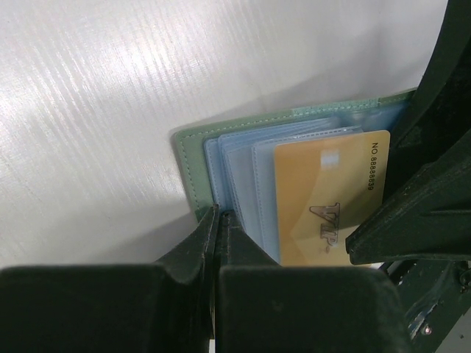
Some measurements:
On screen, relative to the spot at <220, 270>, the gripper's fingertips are higher.
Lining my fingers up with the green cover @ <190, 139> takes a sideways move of 0.6 inches to the left.
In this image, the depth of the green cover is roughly 5.4 inches.
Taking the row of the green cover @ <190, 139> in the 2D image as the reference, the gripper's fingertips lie below it.
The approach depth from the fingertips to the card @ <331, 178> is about 0.2 inches.
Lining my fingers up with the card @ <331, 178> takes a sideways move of 2.0 inches to the right.
